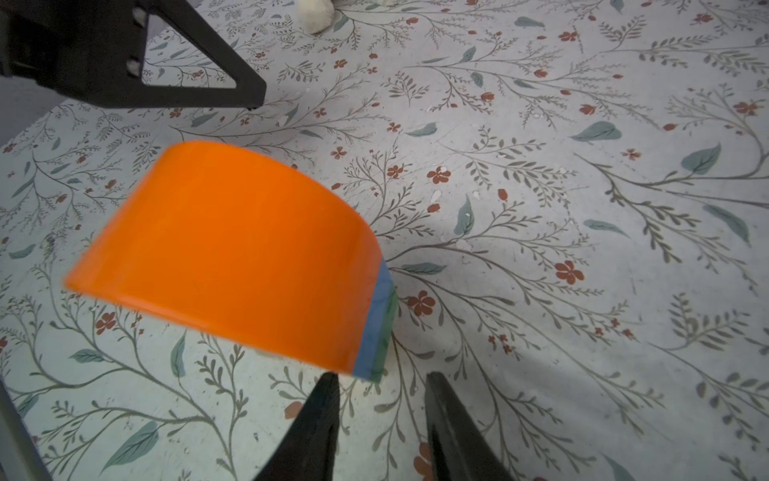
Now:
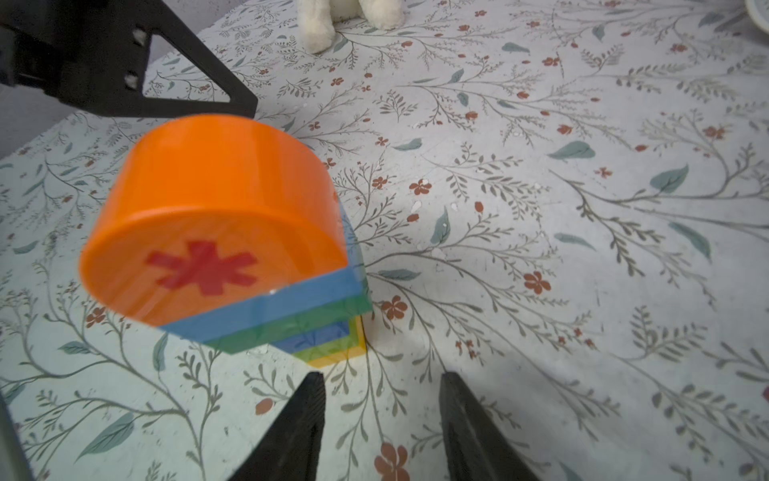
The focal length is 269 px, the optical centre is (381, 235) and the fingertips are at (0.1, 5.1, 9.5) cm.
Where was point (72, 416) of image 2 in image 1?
[92, 426]
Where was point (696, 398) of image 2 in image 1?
[741, 386]
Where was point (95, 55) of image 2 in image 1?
[94, 39]
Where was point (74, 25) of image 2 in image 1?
[64, 3]
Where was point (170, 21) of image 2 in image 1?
[174, 2]
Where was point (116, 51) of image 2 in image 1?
[116, 33]
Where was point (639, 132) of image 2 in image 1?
[666, 110]
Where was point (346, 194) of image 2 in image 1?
[360, 184]
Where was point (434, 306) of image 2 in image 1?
[463, 300]
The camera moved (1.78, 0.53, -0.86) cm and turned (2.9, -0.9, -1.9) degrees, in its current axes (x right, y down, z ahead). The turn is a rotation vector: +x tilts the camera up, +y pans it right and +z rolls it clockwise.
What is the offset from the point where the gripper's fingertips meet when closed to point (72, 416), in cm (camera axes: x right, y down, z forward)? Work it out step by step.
Same point in image 1: (92, 426)
Lens distortion: small
Corrected for the turn = (92, 426) rotated by (-2.9, 0.9, 1.9) degrees = (84, 434)
Shift in y = 434 - 416 = 18 px
Pixels from centre = 434 - 235 = 199 px
Depth = (focal length * move down - pixels from centre * move ahead) / shift = (269 * 0.53 - 199 * (-0.86)) / 18 = (142.57 - (-171.14)) / 18 = 313.71 / 18 = 17.4 cm
Right of the camera ≈ -20.0 cm
Down from the camera ≈ 10.9 cm
From the fingertips = (right, down, depth) - fingertips = (-20.0, 10.9, 17.4) - (0.1, 5.1, 9.5) = (-20.1, 5.8, 7.9) cm
Is that point where the fingertips would close? no
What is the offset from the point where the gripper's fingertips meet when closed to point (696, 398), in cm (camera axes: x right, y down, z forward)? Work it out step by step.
Same point in image 1: (741, 386)
Lens distortion: small
Corrected for the turn = (741, 386) rotated by (-2.9, 0.9, 1.9) degrees = (759, 421)
Shift in x = 759 - 696 = 63 px
Pixels from centre = 759 - 381 = 378 px
Depth = (focal length * move right - pixels from centre * move ahead) / shift = (269 * 1.78 - 378 * (-0.86)) / 63 = (478.82 - (-325.08)) / 63 = 803.9 / 63 = 12.8 cm
Right of the camera ≈ 15.0 cm
Down from the camera ≈ 7.3 cm
From the fingertips = (right, down, depth) - fingertips = (15.0, 7.3, 12.8) - (0.1, 5.1, 9.5) = (14.9, 2.2, 3.3) cm
Is that point where the fingertips would close? no
